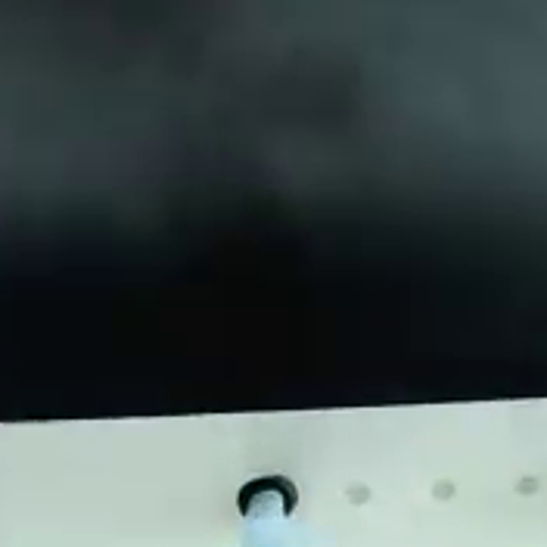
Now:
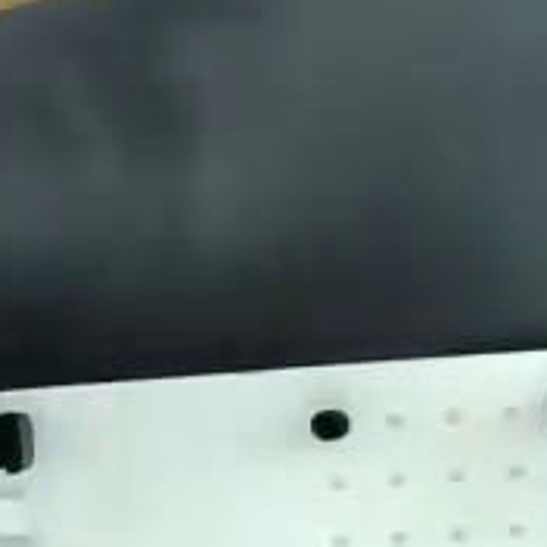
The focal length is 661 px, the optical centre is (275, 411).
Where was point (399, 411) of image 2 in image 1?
[375, 476]
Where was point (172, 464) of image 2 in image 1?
[62, 538]
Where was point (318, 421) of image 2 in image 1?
[255, 491]
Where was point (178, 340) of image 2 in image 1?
[77, 370]
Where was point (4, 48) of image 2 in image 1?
out of view
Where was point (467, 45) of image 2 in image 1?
out of view
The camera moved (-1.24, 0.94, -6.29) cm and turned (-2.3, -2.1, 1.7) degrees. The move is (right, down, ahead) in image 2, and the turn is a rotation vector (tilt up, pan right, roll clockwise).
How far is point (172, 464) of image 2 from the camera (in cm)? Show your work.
In image 1: (62, 538)
Lens distortion: too large to triangulate
Estimated depth ≈ 23.0 cm
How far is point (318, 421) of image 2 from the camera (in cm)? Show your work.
In image 1: (255, 491)
Lens distortion: small
Without the rotation = (255, 491) rotated by (2.3, 2.1, -1.7) degrees = (281, 464)
Parallax in y = 464 - 421 = 43 px
Pixels from centre = 464 - 411 = 53 px
Depth = (focal length · move down - pixels from centre · move ahead) / parallax = (661 · 0.94 - 53 · (-6.29)) / 43 = (621.34 - (-333.37)) / 43 = 954.71 / 43 = 22.2 cm
